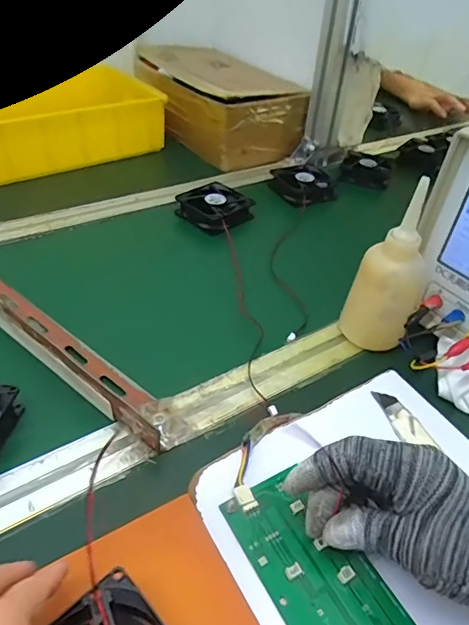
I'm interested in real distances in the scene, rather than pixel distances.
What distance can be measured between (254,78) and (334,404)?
602 millimetres

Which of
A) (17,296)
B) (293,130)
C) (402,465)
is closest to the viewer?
(402,465)

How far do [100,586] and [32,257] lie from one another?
411 millimetres

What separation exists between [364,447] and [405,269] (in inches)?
7.82

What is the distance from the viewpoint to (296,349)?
453 millimetres

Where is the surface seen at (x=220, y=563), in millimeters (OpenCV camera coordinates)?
(-8, 152, 285)

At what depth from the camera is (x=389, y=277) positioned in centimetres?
41.1

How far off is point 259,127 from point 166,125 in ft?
0.542

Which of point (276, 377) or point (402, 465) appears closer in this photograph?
point (402, 465)

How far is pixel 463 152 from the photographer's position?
0.384 meters

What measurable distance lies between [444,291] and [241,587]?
314 mm

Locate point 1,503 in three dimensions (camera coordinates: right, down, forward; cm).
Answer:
(-15.8, 12.9, 31.8)

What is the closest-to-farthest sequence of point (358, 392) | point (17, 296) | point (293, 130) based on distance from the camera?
point (358, 392) < point (17, 296) < point (293, 130)

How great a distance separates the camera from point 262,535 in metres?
0.298

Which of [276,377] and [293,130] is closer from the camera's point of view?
[276,377]

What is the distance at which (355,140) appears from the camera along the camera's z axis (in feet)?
2.713

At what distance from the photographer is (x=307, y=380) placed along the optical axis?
1.391ft

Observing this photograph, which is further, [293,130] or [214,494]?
[293,130]

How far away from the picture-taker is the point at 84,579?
0.249 m

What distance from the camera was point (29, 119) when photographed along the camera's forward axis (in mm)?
623

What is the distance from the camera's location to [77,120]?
2.180ft

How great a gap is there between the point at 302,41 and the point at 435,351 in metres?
0.636

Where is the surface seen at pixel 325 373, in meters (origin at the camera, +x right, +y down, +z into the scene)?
(0.084, 0.056, 0.431)
